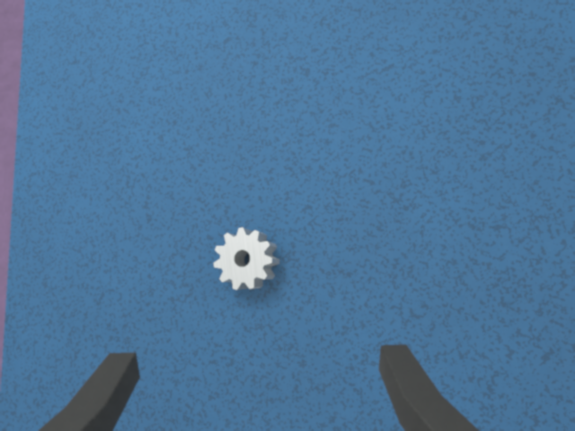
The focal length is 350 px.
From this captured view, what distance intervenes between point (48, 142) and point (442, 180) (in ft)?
0.972

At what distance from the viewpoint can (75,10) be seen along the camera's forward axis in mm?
300

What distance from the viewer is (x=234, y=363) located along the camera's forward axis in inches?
8.56

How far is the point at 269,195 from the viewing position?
0.231 m

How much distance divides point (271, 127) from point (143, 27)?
144 mm

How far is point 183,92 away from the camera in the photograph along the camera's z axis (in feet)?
0.853

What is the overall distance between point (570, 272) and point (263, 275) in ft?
0.538

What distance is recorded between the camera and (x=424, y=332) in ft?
0.641

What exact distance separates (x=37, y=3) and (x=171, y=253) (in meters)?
0.270

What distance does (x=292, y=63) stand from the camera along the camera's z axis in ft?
0.797

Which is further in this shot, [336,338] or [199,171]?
[199,171]

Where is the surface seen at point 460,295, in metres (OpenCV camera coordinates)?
(0.096, 0.045, 0.194)

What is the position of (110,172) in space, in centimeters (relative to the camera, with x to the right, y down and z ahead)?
(-13.3, -3.2, 26.3)

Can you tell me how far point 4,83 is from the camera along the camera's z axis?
1460mm

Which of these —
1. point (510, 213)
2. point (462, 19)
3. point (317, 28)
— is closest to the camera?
point (510, 213)

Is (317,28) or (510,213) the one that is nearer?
(510,213)

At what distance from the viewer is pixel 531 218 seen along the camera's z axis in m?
0.192
